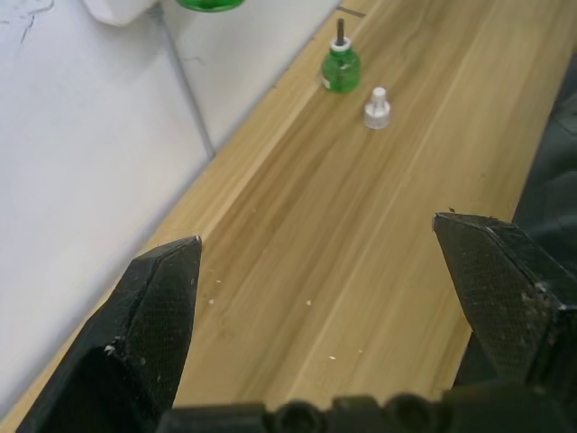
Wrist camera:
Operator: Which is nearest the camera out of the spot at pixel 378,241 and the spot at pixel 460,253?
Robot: the spot at pixel 460,253
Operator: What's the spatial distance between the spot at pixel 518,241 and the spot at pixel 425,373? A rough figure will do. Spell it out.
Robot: twenty centimetres
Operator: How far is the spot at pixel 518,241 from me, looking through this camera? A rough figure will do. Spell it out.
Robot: eight centimetres
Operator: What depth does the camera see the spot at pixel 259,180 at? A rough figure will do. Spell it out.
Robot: thirty-five centimetres
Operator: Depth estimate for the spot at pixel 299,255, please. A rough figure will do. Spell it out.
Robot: thirty centimetres
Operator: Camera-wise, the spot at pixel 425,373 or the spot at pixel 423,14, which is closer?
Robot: the spot at pixel 425,373
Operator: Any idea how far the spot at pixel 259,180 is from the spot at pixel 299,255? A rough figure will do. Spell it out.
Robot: nine centimetres
